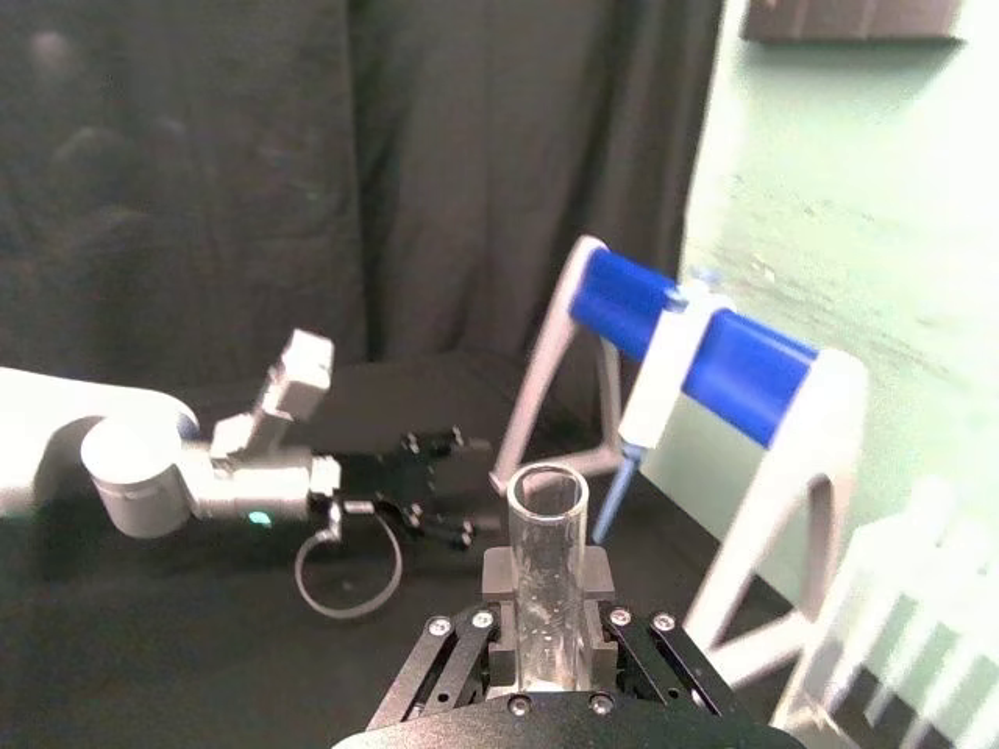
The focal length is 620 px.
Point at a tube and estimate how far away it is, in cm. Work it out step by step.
Position in the image: (547, 492)
Edges: (514, 577), (581, 577)
Span in pixels = 581 - 514 = 67 px
Physical span ≈ 1.5 cm
Distance from the camera = focal length × physical span / span in pixels = 620 × 1.5 / 67 = 13.9 cm
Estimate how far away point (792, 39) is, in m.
0.72
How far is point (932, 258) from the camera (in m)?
0.66
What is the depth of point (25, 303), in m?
0.70
